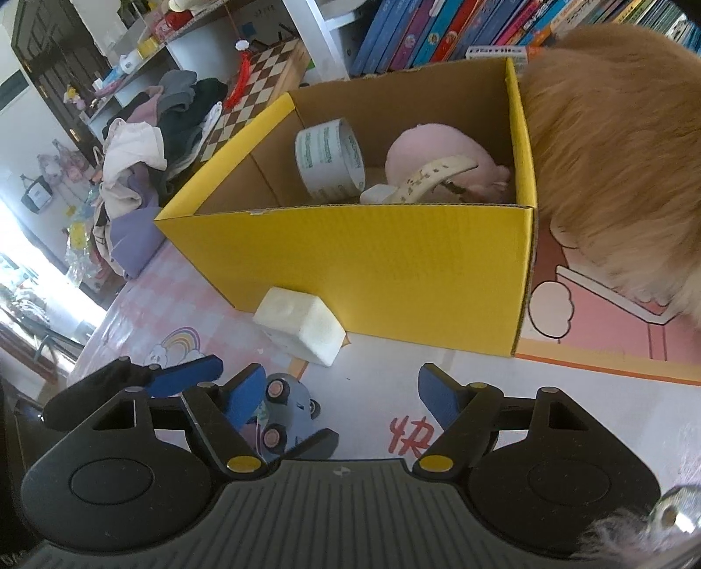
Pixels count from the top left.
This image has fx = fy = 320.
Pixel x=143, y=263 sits 42.8 cm from the camera.
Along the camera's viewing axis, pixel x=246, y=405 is 10.6 cm out.
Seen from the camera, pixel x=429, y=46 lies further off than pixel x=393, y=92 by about 12.3 cm.
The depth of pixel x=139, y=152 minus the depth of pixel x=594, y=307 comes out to 26.0 cm.
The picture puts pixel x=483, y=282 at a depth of 13.4 cm.
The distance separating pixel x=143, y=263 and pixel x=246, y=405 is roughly 42.3 cm.
